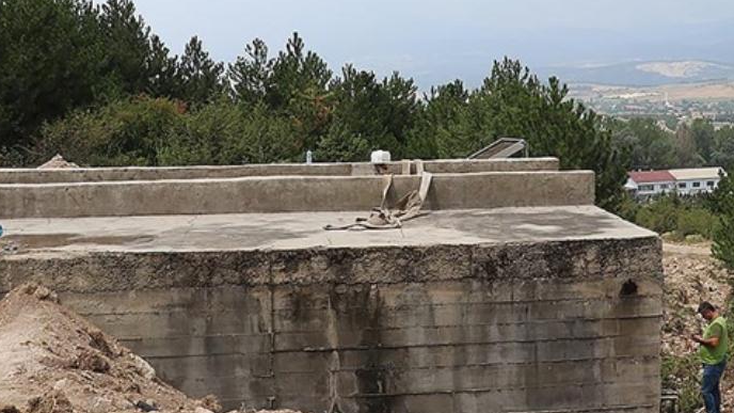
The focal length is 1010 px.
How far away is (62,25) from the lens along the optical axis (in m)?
27.4

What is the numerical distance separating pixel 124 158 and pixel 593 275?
58.6 feet

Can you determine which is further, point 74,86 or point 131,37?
point 131,37

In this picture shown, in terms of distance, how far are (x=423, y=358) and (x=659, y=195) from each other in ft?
117

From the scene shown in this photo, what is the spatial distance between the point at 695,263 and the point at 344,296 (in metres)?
13.3

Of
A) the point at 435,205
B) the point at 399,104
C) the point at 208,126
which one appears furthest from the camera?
the point at 399,104

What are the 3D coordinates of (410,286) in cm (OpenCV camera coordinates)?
(34, 62, 783)

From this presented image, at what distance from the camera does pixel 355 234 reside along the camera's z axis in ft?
28.5

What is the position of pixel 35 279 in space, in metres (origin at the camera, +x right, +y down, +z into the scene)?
(-2.51, 0.55, 7.99)

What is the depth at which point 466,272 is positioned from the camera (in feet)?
25.7

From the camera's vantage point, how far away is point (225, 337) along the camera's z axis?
26.0 ft

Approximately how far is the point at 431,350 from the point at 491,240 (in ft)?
3.24

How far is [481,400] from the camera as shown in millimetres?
7943

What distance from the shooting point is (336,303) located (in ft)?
25.8

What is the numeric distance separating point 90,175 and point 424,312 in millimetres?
5968

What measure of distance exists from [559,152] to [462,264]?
1128 centimetres

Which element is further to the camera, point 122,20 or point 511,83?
point 122,20

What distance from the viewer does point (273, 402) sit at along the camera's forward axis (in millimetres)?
7971

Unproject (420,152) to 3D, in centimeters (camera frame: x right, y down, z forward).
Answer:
(139, -140, 2594)

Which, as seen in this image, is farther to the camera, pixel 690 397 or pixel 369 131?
pixel 369 131

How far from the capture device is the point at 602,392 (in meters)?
7.94

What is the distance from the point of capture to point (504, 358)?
25.9ft

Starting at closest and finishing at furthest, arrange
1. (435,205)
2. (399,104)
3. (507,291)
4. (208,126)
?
(507,291), (435,205), (208,126), (399,104)
